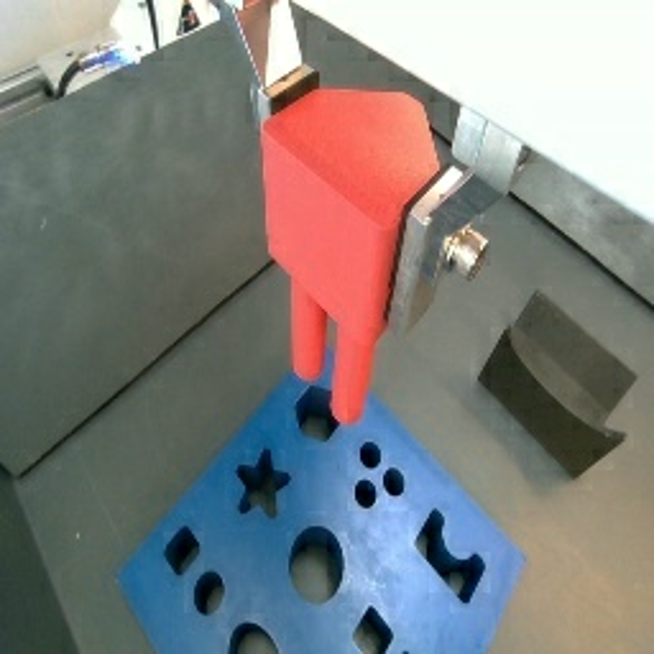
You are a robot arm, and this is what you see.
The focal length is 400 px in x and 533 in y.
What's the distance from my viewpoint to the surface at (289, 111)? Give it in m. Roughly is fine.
0.14 m

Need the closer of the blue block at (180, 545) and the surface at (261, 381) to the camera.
the blue block at (180, 545)

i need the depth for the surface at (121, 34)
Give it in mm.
719 mm

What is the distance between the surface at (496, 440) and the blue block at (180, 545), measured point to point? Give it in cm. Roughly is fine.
32 cm

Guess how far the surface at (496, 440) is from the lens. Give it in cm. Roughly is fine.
42 cm

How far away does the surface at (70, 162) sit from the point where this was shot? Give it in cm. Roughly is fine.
49 cm

